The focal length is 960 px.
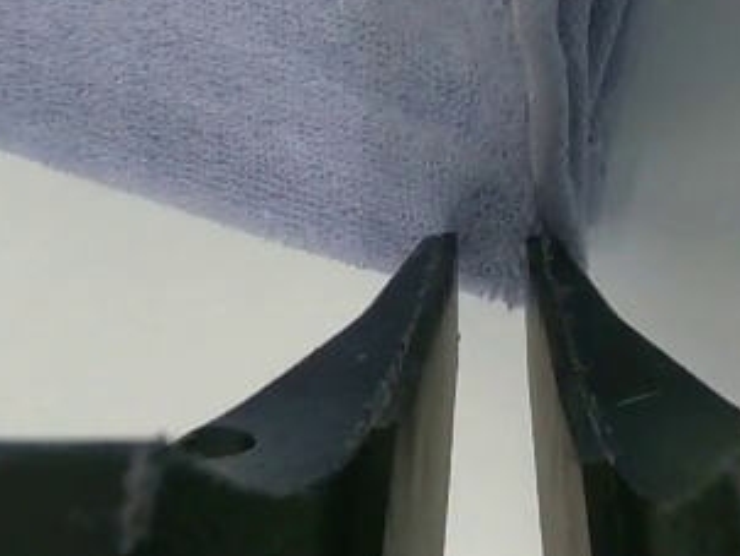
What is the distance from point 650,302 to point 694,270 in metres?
0.011

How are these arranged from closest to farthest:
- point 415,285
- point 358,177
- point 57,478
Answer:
point 57,478 < point 415,285 < point 358,177

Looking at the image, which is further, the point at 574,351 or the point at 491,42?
the point at 491,42

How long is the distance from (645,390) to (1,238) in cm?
20.0

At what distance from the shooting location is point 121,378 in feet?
0.824

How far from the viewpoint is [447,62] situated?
0.529 feet

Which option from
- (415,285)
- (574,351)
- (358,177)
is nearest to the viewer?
(574,351)

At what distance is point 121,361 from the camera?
248 mm

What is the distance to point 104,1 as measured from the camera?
7.75 inches

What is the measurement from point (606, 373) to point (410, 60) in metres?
0.087

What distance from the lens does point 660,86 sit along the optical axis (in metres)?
0.146

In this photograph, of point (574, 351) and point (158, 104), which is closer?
point (574, 351)

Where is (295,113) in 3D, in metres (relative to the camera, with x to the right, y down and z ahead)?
(-0.014, -0.032, 0.187)

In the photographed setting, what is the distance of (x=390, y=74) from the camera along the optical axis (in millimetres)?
170

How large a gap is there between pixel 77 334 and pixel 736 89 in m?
0.177

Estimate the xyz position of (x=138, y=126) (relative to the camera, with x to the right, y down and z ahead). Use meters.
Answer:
(-0.050, -0.033, 0.210)

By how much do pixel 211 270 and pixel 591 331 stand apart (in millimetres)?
125

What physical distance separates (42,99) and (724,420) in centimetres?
18.0

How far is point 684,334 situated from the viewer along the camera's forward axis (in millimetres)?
165

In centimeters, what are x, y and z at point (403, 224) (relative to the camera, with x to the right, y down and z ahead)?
(0.6, -1.0, 17.8)

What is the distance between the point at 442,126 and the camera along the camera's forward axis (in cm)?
16.8

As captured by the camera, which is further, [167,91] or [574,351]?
[167,91]

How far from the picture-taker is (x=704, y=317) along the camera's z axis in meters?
0.162
